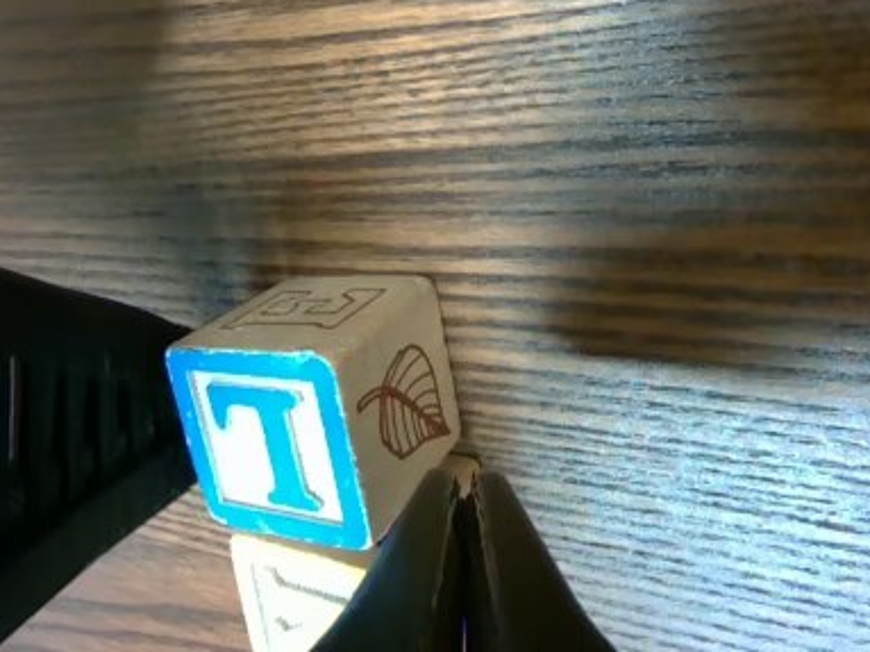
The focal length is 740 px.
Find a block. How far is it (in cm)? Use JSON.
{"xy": [310, 378], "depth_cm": 9.6}
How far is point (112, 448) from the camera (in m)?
0.108
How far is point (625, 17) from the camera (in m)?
0.097
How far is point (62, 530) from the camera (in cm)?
10.0
